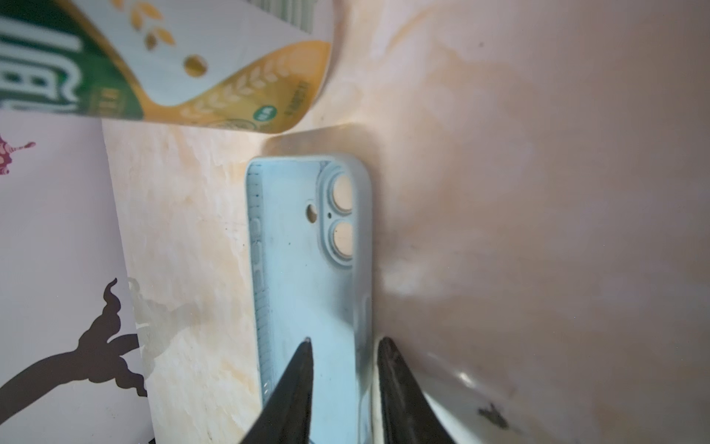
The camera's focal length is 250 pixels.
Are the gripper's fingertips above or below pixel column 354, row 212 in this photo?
below
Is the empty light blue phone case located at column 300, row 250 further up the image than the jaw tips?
yes
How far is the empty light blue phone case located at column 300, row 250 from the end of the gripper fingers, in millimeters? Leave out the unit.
47
